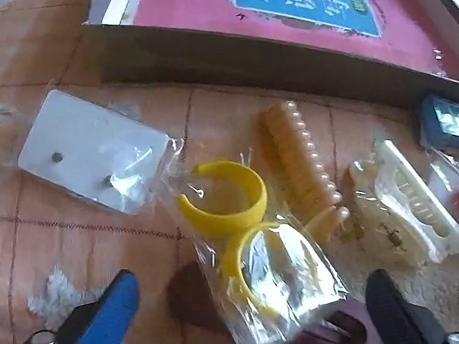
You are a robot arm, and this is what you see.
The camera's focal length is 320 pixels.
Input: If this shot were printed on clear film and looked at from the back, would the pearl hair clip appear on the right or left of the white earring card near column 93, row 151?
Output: left
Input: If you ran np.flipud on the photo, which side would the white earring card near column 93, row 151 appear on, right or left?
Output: left
